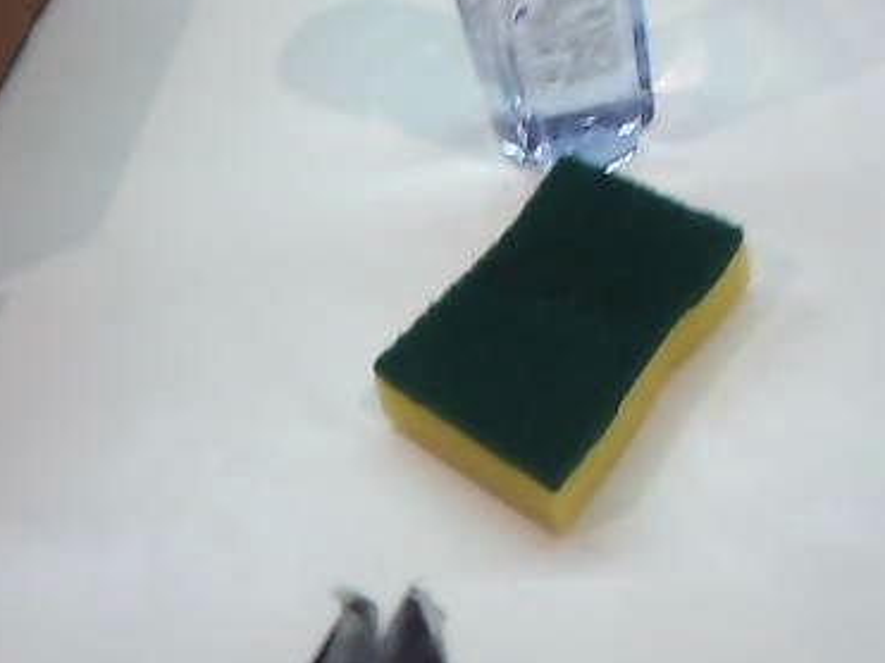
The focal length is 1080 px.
- the sponge estimated length: 10 centimetres.
- object width the sponge: 7 centimetres.
